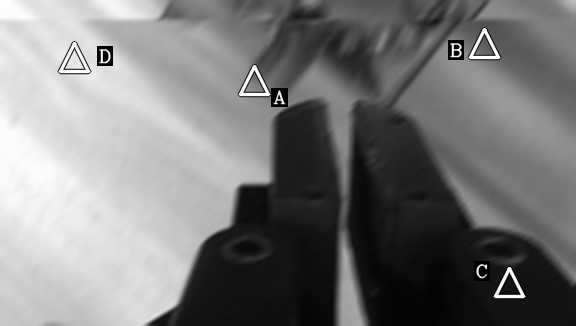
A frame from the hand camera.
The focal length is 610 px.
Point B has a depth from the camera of 6.9 inches.
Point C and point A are 4.8 inches apart.
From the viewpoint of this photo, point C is 2.6 inches away.
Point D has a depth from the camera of 7.0 inches.
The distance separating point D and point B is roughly 4.7 inches.
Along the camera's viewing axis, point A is 7.0 inches out.
